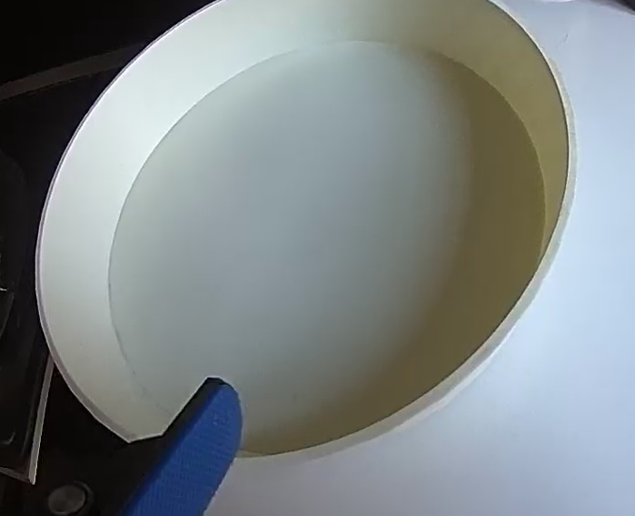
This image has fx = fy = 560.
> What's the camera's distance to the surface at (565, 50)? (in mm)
331 millimetres, roughly.
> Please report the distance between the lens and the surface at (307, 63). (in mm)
Looks like 358 millimetres.
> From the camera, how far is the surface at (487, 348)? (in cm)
It's roughly 18.4 centimetres from the lens.
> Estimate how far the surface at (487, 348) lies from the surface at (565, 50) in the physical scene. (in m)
Roughly 0.251 metres in a straight line.
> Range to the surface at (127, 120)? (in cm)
Roughly 34.7 centimetres.
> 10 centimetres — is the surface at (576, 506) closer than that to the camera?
No.
